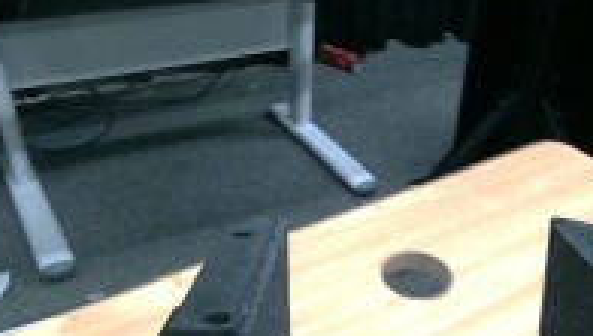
distance camera to the surface at <503, 225> (feet): 1.6
measured distance the surface at <264, 74> to the surface at <119, 255> (feet): 3.3
the surface at <267, 298> depth (from camera) (feet): 0.3
which farther the surface at <449, 83> or the surface at <22, 283>: surface at <449, 83>
lens-to-surface at <264, 74> distance (feet): 7.3
the surface at <382, 168> observed depth (feet): 5.8
viewer distance to the surface at <119, 255> (feet): 4.6
